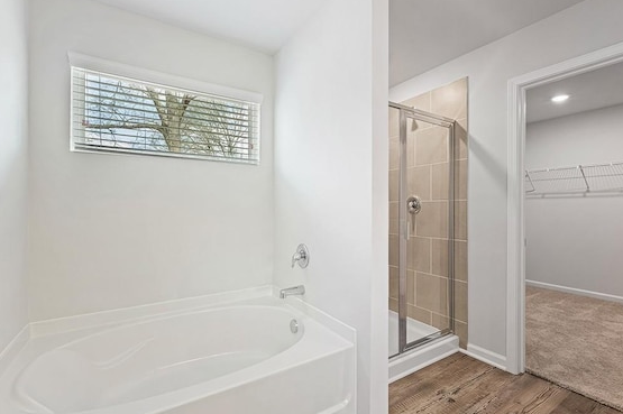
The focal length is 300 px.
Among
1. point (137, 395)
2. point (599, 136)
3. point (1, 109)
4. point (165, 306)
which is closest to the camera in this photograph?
point (1, 109)

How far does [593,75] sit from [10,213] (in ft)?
14.7

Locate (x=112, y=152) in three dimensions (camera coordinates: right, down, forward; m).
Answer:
(-1.25, -0.35, 1.92)

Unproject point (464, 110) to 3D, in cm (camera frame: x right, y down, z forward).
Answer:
(124, -78, 244)

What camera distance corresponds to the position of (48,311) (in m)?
1.74

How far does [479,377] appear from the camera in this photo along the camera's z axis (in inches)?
79.4

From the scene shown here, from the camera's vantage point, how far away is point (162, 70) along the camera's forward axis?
2.08m

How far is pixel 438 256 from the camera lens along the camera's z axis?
254 cm

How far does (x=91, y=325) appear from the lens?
6.01ft

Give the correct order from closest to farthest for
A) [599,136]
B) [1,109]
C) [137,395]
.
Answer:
[1,109], [137,395], [599,136]

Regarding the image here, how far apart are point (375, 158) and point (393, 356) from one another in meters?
1.46

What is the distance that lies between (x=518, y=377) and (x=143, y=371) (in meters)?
2.45

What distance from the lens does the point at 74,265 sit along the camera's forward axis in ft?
5.94

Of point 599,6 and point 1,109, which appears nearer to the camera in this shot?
point 1,109

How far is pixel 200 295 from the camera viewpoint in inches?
85.7

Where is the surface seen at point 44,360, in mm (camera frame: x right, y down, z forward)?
(-1315, 759, 1480)

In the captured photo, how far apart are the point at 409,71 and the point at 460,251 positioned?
1.68 metres

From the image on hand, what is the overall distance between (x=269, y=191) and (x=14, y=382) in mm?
1753

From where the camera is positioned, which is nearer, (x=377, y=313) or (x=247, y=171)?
(x=377, y=313)

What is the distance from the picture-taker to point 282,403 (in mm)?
1334

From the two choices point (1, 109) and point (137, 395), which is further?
point (137, 395)

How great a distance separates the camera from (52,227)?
68.9 inches

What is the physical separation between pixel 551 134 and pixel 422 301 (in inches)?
139
